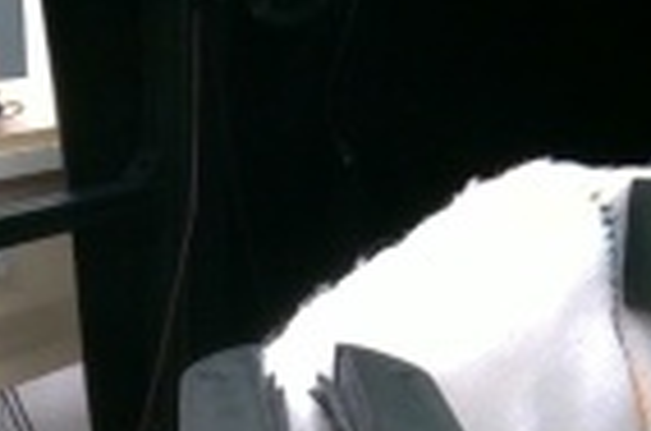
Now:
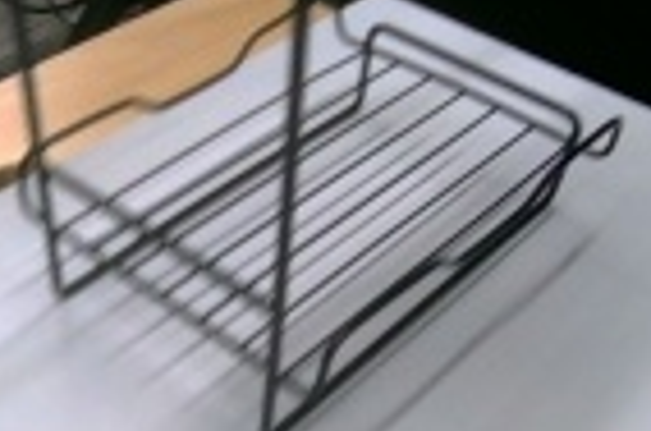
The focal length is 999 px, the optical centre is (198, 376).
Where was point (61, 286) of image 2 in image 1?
out of view
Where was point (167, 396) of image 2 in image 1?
out of view
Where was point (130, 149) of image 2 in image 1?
out of view
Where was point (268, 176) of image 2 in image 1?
out of view
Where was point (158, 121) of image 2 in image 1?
out of view
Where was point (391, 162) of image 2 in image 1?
out of view
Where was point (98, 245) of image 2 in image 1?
out of view
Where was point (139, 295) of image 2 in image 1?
out of view
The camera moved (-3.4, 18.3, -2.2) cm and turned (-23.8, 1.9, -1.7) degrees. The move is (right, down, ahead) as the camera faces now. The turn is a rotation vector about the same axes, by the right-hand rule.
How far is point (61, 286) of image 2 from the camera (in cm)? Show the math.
Match in image 1: out of view, so can't triangulate
Depth by eye ≈ 38.5 cm
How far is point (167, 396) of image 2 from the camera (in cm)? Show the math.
Match in image 1: out of view, so can't triangulate
Depth by eye ≈ 35.5 cm
